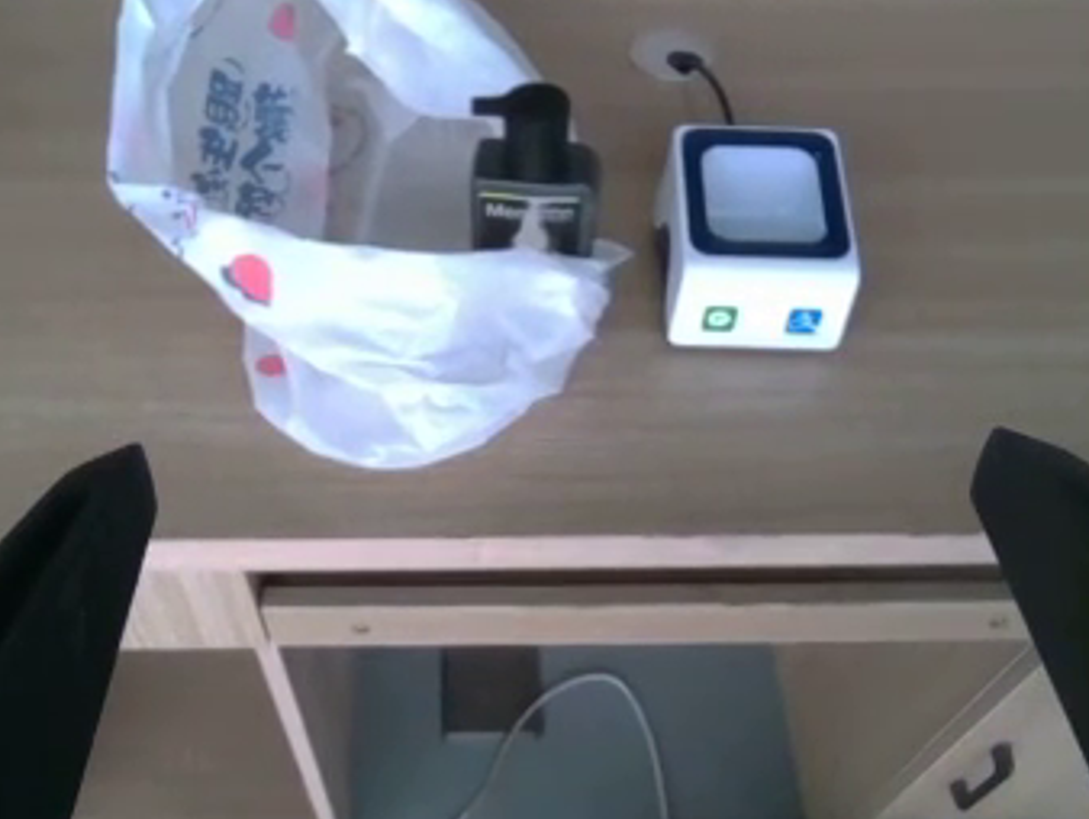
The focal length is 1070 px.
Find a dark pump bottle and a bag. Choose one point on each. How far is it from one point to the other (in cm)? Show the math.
Dark pump bottle: at (536, 172), depth ≈ 51.3 cm
Bag: at (314, 53), depth ≈ 64.8 cm
Difference across the image ≈ 17.2 cm
Depth difference = 64.8 − 51.3 = 13.5 cm
Straight-line distance = √(difference across the image² + depth difference²) = √(17.2² + 13.5²) = 21.9 cm
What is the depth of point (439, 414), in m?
0.50
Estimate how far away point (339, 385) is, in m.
0.51
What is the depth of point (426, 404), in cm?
50.1
